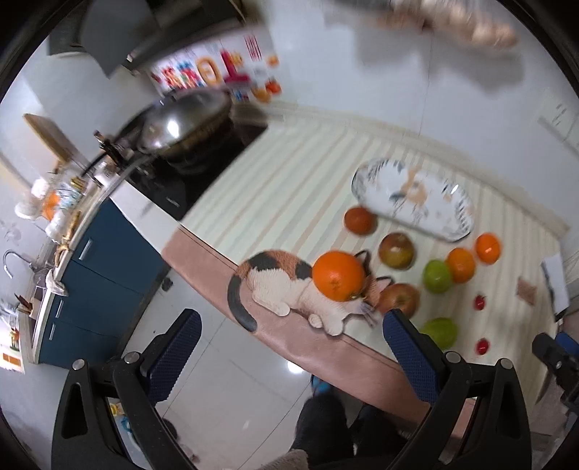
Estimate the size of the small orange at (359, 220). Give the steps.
Physical size ≈ 6.3 cm
Opposite edges: (345, 212), (374, 230)
Size in the image = √((374 − 345)² + (230 − 212)²) = 34 px
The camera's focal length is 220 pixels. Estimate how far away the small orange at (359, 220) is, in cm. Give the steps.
Distance = focal length × physical size ÷ size in the image = 220 × 6.3 ÷ 34 = 40.8 cm
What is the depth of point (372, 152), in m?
0.491
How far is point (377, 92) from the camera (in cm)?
40.5
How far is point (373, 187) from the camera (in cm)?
42.8
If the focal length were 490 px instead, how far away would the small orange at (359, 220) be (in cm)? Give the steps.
Distance = focal length × physical size ÷ size in the image = 490 × 6.3 ÷ 34 = 90.8 cm
